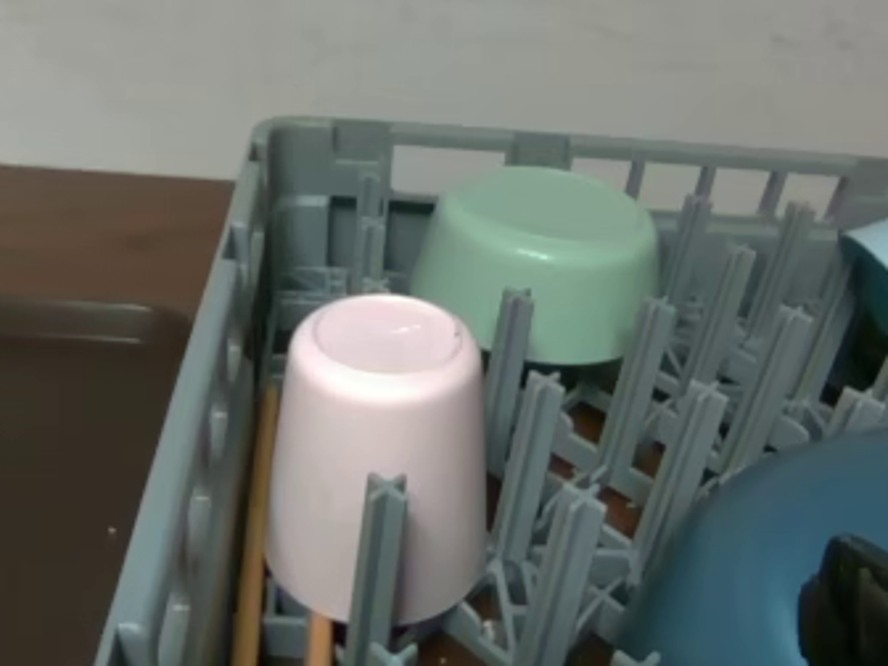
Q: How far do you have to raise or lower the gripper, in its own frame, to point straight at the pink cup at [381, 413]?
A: It's 5.6 centimeters down.
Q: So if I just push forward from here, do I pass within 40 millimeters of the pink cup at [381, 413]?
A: nope
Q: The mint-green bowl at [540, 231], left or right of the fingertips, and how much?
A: Maybe 6.9 centimeters to the right.
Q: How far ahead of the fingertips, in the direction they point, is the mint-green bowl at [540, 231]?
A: That'd be 26.8 centimeters.
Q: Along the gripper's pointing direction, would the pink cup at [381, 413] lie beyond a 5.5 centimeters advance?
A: yep
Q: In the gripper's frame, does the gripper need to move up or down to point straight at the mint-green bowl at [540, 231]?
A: Go down.
